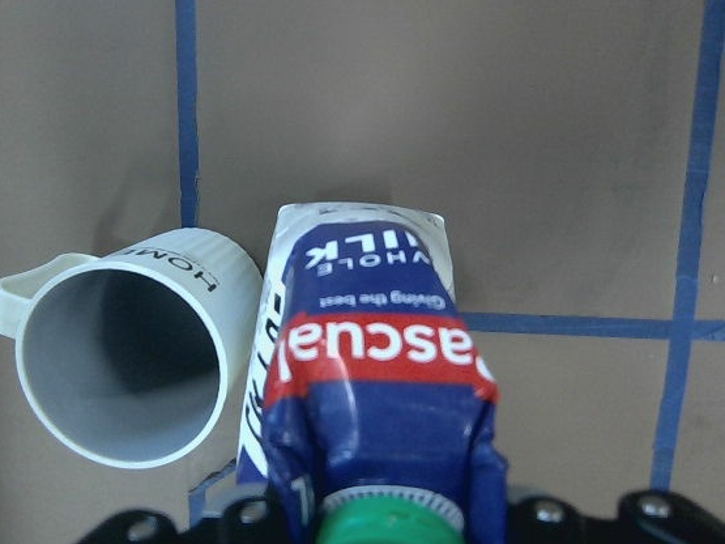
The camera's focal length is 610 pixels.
Tell me how far into the scene the cup sits, measured from the camera. No need to be exact. -> 32 cm
side-to-side offset of the cup from fingertips
No need to be exact. -> 10 cm to the left
